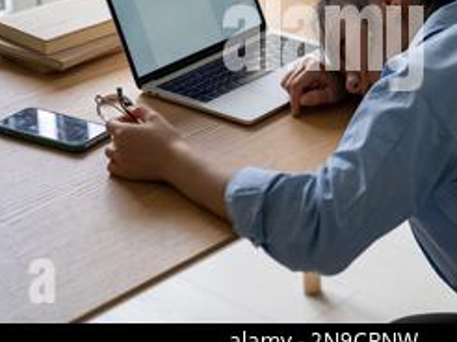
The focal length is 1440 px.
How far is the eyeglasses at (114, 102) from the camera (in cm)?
229.0
